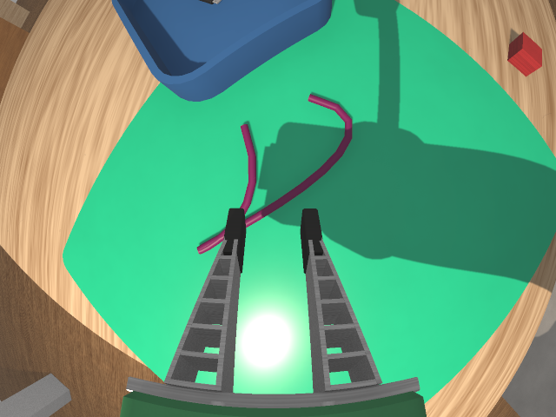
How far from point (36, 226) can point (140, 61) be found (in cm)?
27.1

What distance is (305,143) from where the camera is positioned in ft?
0.667

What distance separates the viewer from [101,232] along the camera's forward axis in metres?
0.233

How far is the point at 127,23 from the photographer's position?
0.186 m

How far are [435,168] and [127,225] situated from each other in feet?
0.952

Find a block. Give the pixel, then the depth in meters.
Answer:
(522, 56), 0.151 meters

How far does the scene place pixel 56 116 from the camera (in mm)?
250

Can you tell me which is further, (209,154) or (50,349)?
(50,349)

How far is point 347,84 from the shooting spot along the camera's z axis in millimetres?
198

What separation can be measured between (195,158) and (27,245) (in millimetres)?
332

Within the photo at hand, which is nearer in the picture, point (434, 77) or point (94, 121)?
point (434, 77)

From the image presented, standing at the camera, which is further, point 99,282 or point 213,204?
point 99,282

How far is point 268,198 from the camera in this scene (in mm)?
208

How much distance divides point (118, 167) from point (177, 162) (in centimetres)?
7.4

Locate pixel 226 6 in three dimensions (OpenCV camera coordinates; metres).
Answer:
(-0.054, -0.211, 0.210)

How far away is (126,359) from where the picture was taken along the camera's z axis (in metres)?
1.001

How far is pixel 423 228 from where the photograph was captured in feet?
0.625

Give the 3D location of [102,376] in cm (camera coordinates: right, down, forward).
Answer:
(-102.0, 97.9, 103.7)
